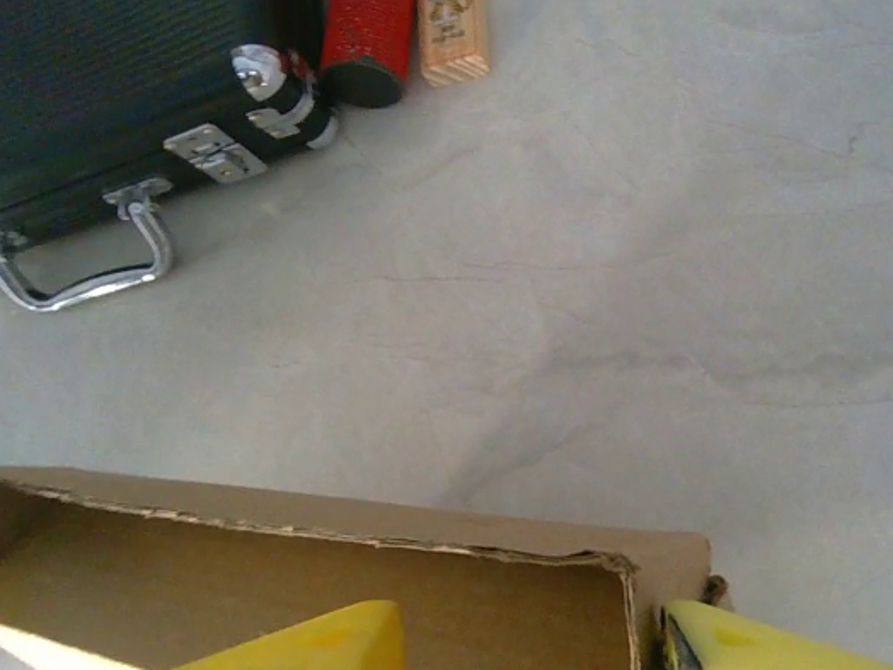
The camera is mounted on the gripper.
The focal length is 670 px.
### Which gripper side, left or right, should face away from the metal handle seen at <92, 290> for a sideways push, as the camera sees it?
Right

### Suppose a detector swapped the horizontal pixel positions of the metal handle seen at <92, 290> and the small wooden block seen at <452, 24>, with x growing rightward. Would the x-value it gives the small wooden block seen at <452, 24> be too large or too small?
Too small

